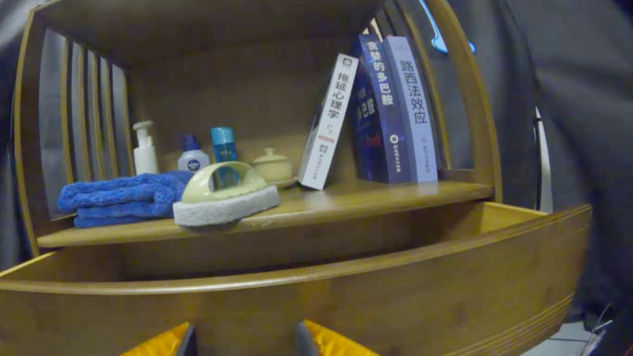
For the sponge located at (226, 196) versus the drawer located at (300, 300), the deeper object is the sponge.
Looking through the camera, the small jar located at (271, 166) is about 51.6cm away.
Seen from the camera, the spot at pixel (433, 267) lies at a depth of 14.6cm.
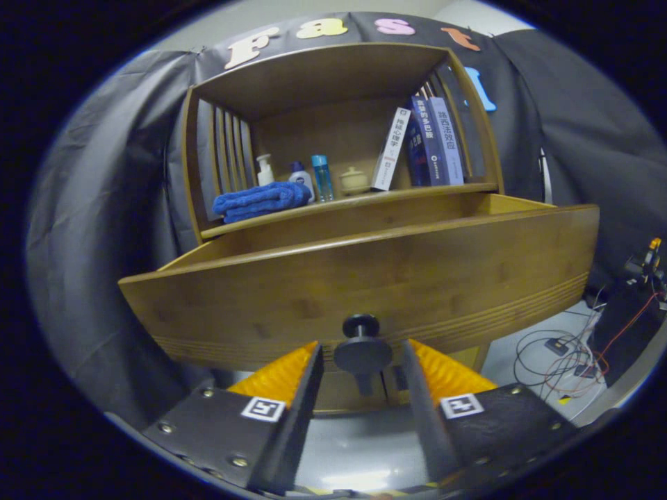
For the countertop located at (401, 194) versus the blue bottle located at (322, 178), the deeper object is the blue bottle.
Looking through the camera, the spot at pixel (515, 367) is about 31.4cm away.
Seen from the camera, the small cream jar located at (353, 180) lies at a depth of 55.4cm.
